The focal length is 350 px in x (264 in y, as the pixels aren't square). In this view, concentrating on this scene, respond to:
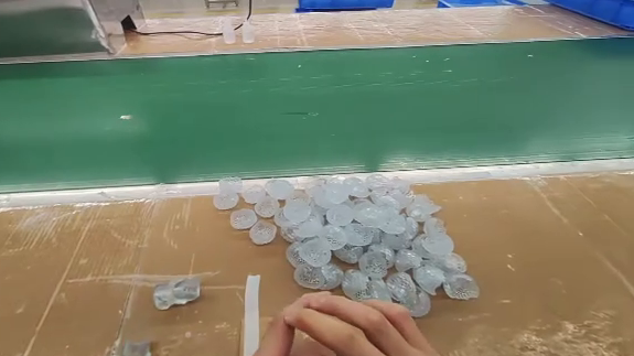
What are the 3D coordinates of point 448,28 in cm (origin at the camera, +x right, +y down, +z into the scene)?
(45.5, -66.6, 108.5)

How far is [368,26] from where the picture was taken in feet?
3.490

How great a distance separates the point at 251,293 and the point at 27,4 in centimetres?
111.2

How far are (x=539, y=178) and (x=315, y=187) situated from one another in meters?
0.367

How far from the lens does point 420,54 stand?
0.936 metres

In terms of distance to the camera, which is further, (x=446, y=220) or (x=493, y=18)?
(x=493, y=18)

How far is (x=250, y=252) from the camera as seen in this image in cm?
49.9

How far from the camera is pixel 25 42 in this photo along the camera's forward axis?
0.892 meters

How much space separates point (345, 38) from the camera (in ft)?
3.241

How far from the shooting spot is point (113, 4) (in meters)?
0.879

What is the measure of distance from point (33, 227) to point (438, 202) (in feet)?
1.961

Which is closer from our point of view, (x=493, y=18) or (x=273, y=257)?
(x=273, y=257)

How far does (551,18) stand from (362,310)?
1.530 meters

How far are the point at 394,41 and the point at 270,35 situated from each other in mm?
392

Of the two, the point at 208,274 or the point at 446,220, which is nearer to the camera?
the point at 208,274

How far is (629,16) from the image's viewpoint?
1088 millimetres

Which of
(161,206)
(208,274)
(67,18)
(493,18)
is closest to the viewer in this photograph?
(208,274)

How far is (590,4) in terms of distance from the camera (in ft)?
3.767

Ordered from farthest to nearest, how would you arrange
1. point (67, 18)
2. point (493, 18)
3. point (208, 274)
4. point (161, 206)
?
point (493, 18) > point (67, 18) > point (161, 206) > point (208, 274)

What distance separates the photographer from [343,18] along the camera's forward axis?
1115mm

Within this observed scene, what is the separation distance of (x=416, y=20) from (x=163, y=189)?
1.133 meters

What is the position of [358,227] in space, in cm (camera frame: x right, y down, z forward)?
(5.0, 7.8, 48.8)

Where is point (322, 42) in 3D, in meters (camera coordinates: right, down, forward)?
(0.021, -0.537, 0.959)
